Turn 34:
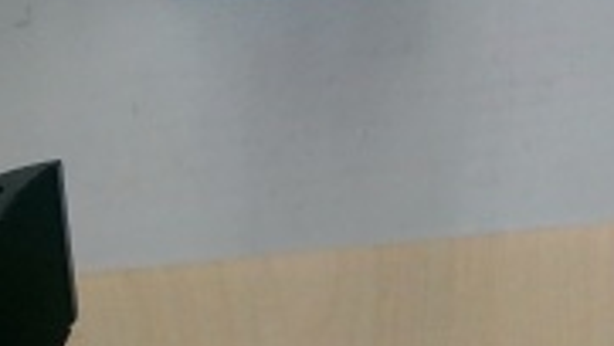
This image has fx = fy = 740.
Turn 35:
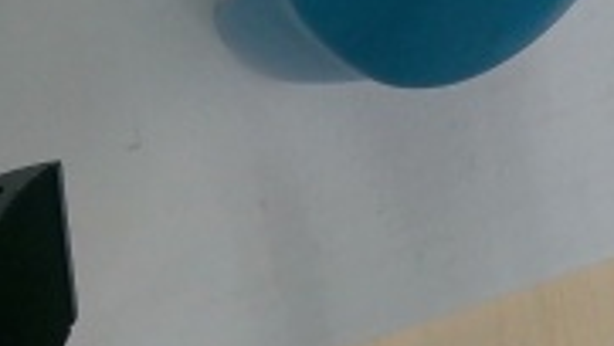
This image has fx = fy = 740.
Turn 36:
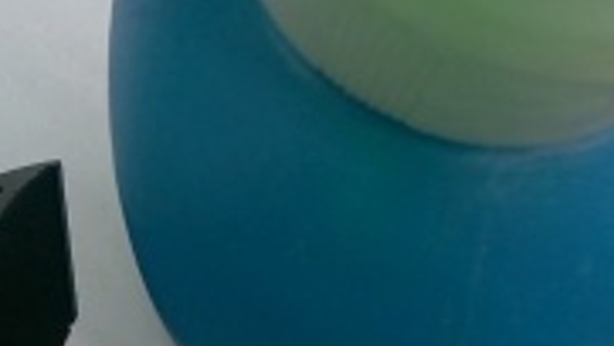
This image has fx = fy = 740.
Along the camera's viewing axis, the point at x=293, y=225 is 48 mm out.
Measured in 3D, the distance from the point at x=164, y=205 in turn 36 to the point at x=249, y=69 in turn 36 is 13 mm.
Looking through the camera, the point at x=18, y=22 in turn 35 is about 258 mm away.
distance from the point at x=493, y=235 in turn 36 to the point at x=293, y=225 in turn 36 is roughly 13 mm
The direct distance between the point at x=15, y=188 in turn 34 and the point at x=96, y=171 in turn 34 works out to 212 mm.
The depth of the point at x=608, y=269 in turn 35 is 332 mm.
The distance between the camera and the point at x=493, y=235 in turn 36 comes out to 46 mm.
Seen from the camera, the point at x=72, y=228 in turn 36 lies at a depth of 214 mm.
